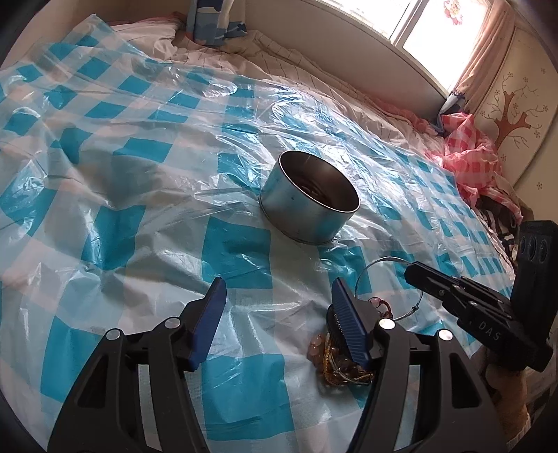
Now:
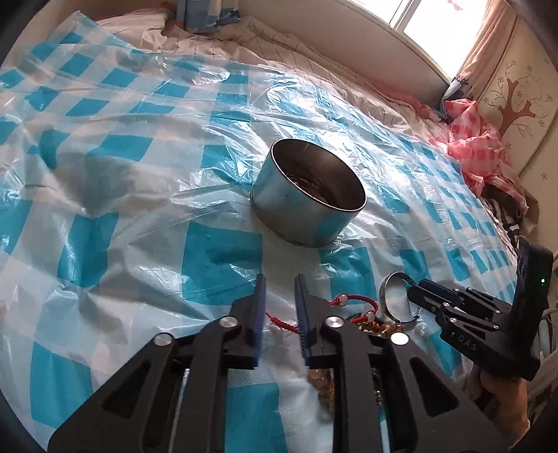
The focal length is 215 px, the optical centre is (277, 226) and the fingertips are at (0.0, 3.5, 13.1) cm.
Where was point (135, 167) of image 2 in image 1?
[160, 168]
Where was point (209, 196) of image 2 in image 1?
[225, 196]
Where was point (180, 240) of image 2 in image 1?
[201, 231]
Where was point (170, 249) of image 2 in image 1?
[192, 238]
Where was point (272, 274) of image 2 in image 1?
[277, 265]
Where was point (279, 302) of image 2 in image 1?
[283, 286]
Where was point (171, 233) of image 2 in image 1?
[193, 225]
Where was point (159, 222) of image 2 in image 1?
[184, 214]
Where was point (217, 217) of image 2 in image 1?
[232, 214]
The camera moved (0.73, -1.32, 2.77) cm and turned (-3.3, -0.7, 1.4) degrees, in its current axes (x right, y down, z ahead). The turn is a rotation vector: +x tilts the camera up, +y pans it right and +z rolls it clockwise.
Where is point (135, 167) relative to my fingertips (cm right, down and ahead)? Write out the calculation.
In image 1: (160, 168)
Lens distortion: too large to triangulate
Depth ≈ 13.4 cm
Right of the camera ≈ -10.9 cm
Down from the camera ≈ -4.6 cm
Offset = (right, down, depth) − fingertips = (-10.9, -4.6, 13.4) − (0.0, 3.5, 13.1) = (-10.9, -8.1, 0.3) cm
Between the fingers? no
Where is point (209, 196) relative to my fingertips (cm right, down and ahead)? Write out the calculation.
In image 1: (225, 196)
Lens distortion: too large to triangulate
Depth ≈ 16.0 cm
Right of the camera ≈ -5.2 cm
Down from the camera ≈ -2.4 cm
Offset = (right, down, depth) − fingertips = (-5.2, -2.4, 16.0) − (0.0, 3.5, 13.1) = (-5.2, -5.9, 2.9) cm
Between the fingers? no
